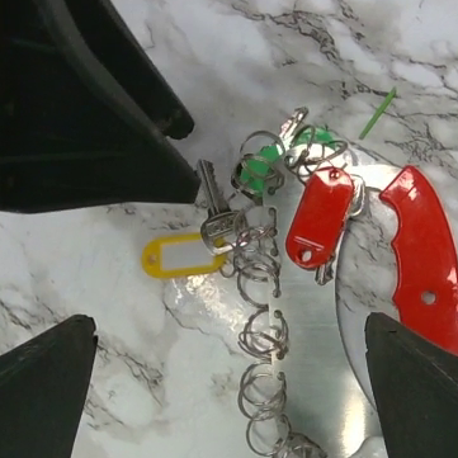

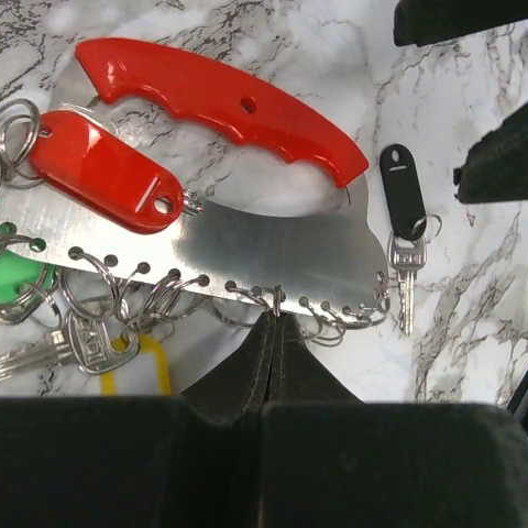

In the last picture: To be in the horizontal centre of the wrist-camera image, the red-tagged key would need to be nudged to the right.
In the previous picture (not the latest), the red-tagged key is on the right.
